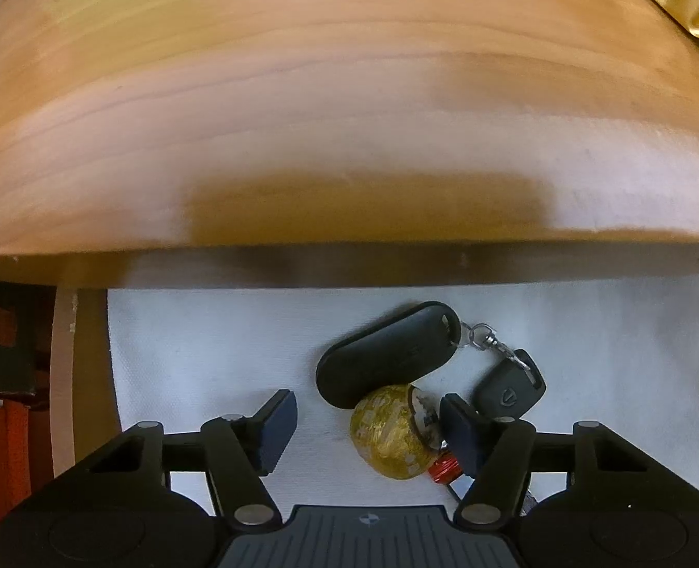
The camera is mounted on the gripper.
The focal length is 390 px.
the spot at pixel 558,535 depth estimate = 4.6 cm.
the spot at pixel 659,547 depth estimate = 3.5 cm.
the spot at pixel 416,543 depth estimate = 5.0 cm.
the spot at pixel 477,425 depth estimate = 9.7 cm.
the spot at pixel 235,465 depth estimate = 7.6 cm.
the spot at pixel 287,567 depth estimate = 4.5 cm.
